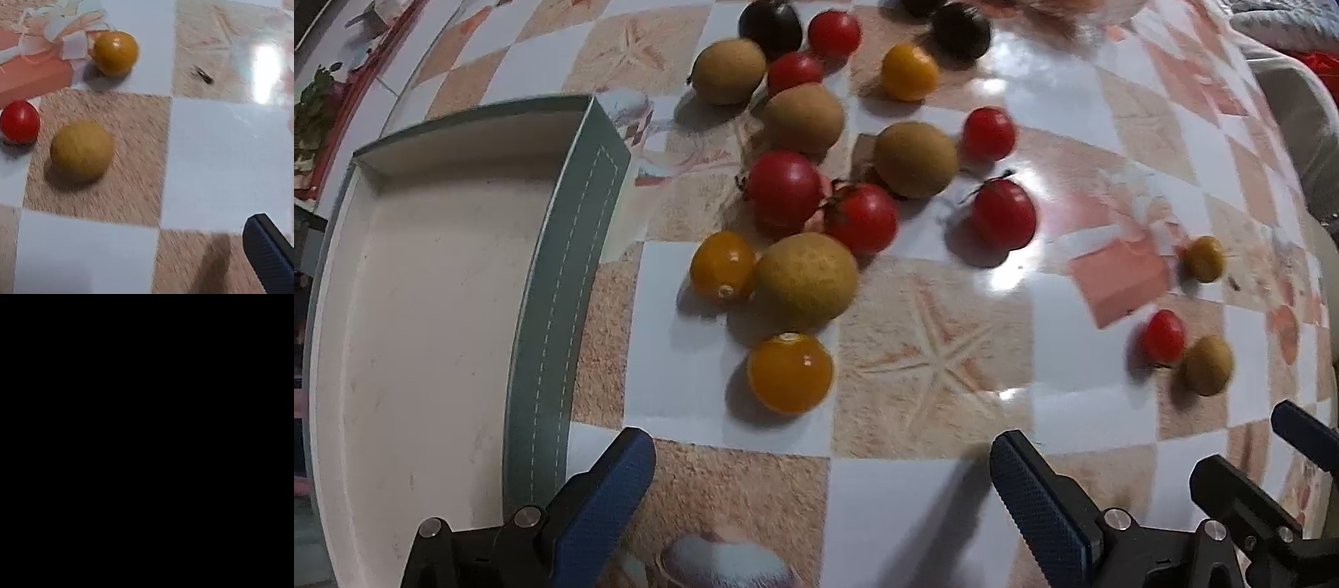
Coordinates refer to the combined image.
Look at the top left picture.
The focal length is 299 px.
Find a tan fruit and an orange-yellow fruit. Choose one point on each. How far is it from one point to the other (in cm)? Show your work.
Tan fruit: at (81, 151), depth ≈ 12.1 cm
Orange-yellow fruit: at (115, 53), depth ≈ 13.4 cm
Offset across the image ≈ 4.6 cm
Depth offset = 13.4 − 12.1 = 1.3 cm
Distance = √(offset across the image² + depth offset²) = √(4.6² + 1.3²) = 4.8 cm
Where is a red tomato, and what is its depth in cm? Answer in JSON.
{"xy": [19, 120], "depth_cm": 13.4}
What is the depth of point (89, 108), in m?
0.148
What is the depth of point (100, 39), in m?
0.136
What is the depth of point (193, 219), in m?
0.130
